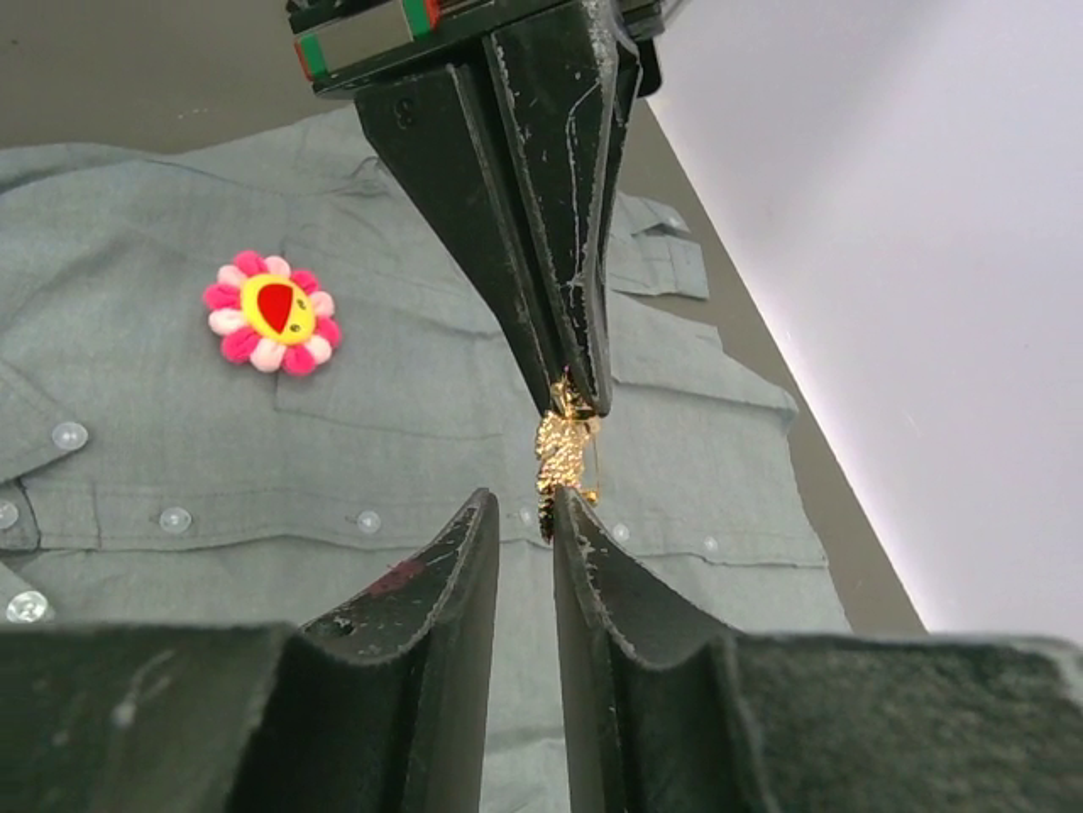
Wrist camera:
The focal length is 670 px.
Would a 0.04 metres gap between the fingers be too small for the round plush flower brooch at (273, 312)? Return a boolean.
true
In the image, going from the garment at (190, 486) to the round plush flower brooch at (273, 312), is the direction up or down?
up
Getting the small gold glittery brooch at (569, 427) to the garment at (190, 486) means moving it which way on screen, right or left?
left
